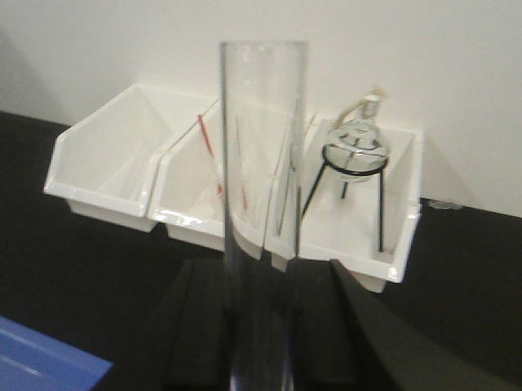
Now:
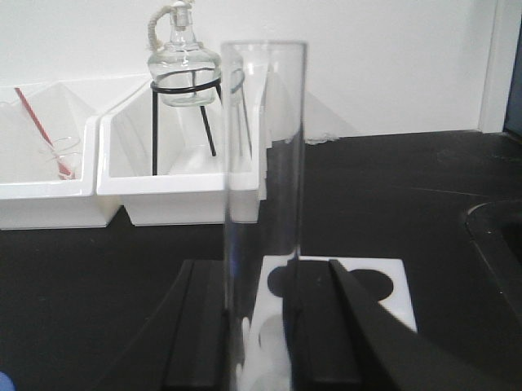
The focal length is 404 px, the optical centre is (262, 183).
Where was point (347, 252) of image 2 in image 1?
[466, 351]
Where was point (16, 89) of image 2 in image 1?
[199, 116]
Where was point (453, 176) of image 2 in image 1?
out of view
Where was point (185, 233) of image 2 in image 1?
hidden
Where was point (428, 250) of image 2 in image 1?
out of view
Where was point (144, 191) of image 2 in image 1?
[307, 254]
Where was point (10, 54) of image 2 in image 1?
[187, 67]
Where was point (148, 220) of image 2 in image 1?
hidden
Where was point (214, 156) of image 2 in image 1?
[343, 198]
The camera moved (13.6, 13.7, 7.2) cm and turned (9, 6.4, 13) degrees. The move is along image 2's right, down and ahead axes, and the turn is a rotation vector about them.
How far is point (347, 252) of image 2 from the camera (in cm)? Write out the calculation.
In image 1: (466, 351)
Lens distortion: small
With the camera's turn undone = (466, 351) rotated by (-9, -6.4, -13) degrees = (464, 371)
Disparity in y = 371 - 252 = 119 px
Pixels from centre = 371 - 183 = 188 px
Depth = (focal length * move down - pixels from centre * move ahead) / disparity = (404 * 13.7 - 188 * 7.2) / 119 = (5534.8 - 1353.6) / 119 = 4181.2 / 119 = 35.1 cm
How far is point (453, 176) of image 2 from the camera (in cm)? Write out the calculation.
In image 1: out of view, so can't triangulate
Estimated depth ≈ 45.0 cm
